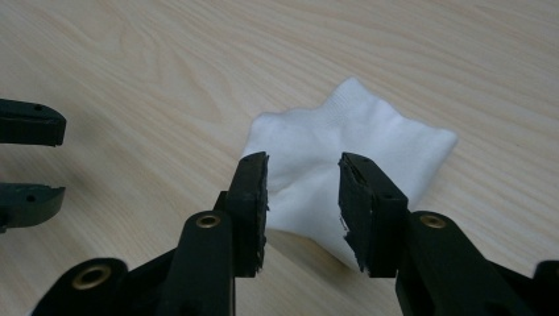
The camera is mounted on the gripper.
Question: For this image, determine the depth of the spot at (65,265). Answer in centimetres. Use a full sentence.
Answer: The distance between the camera and the spot at (65,265) comes out to 14.9 cm.

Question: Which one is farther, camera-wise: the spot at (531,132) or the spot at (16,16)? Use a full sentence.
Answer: From the camera's viewpoint, the farther of the spot at (531,132) and the spot at (16,16) is the spot at (16,16).

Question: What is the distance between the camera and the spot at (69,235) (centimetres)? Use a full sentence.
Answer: The camera is separated from the spot at (69,235) by 15.6 cm.

